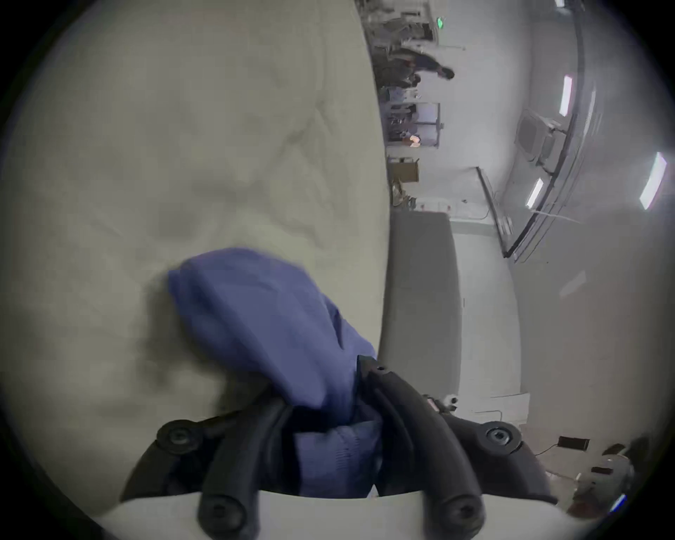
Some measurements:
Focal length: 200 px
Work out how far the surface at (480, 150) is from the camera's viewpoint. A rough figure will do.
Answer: about 525 centimeters
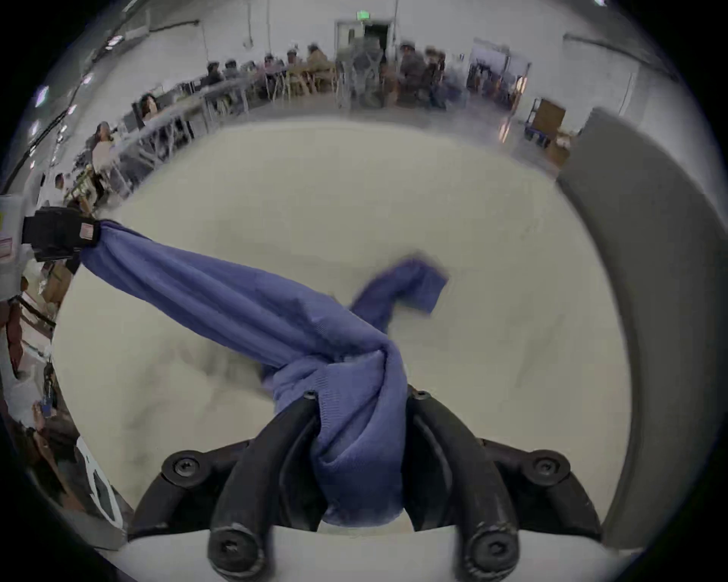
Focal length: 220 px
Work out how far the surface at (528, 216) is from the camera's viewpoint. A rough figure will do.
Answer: about 47 centimeters
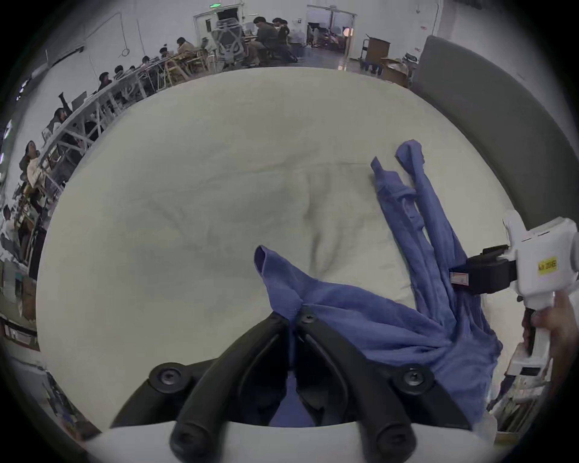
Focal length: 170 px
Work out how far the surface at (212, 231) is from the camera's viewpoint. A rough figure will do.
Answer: about 21 centimeters
